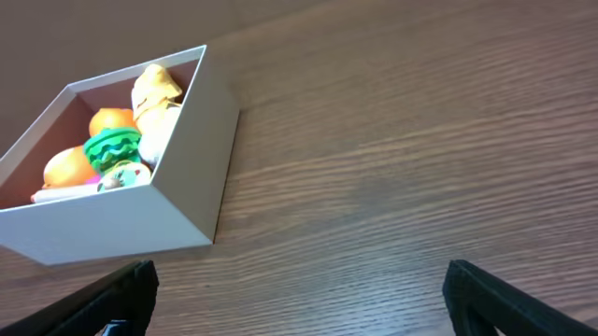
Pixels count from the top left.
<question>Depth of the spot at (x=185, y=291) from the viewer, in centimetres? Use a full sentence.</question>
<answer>Measured from the camera, the spot at (x=185, y=291) is 24.4 cm away.</answer>
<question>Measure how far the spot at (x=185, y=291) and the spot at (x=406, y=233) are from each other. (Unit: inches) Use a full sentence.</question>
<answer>The spot at (x=185, y=291) and the spot at (x=406, y=233) are 7.1 in apart.</answer>
